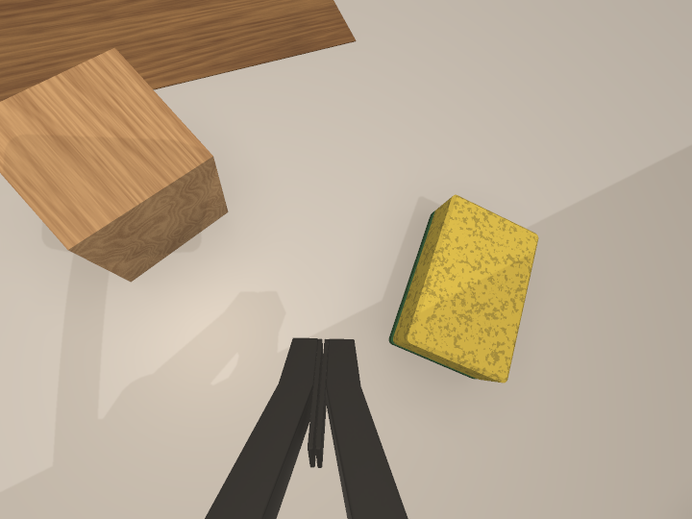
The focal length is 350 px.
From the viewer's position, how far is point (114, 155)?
13.1 cm

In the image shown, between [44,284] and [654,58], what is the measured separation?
483 millimetres

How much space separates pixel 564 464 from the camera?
0.203 m

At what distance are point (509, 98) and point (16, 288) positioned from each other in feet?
1.062

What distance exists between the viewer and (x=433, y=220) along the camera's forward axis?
0.211 metres

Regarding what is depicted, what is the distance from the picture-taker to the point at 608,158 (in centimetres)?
27.1

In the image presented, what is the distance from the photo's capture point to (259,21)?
231mm

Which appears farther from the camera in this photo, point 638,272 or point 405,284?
point 638,272

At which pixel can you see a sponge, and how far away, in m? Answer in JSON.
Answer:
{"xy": [466, 291], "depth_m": 0.183}

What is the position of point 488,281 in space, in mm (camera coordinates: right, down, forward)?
(76, 11, 187)

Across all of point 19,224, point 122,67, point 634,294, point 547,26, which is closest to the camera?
point 122,67

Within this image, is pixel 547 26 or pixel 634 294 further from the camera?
pixel 547 26

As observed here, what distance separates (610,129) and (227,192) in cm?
29.6

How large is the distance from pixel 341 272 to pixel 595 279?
0.580 ft

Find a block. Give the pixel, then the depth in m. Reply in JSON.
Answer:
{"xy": [109, 165], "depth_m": 0.130}

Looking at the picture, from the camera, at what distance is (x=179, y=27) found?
8.55 inches

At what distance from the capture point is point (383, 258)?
0.210 m

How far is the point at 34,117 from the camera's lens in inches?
5.06

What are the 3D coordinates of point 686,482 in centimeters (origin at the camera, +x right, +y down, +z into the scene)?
(21.0, 13.8, 21.8)
